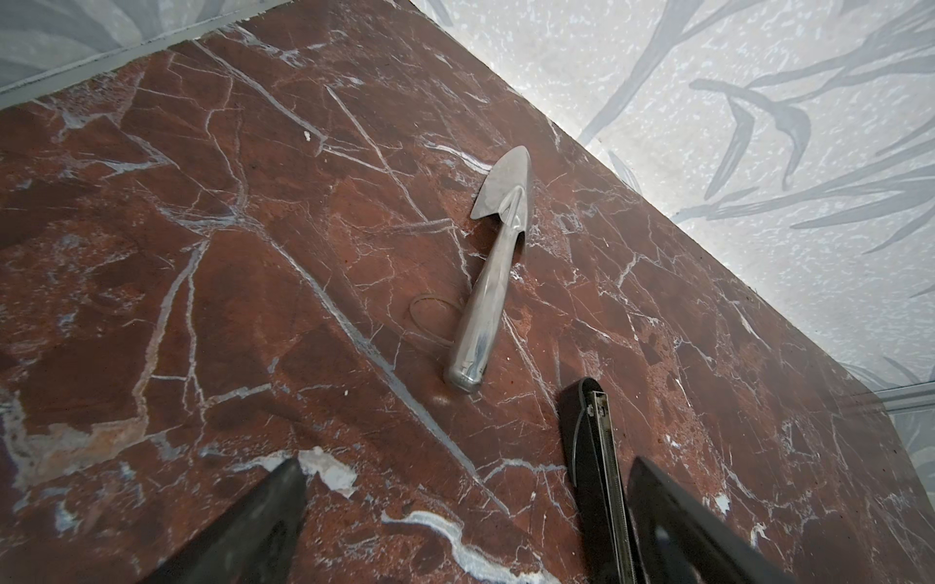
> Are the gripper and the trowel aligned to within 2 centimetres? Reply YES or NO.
NO
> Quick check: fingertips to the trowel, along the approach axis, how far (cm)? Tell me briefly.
Close to 23.3 centimetres.
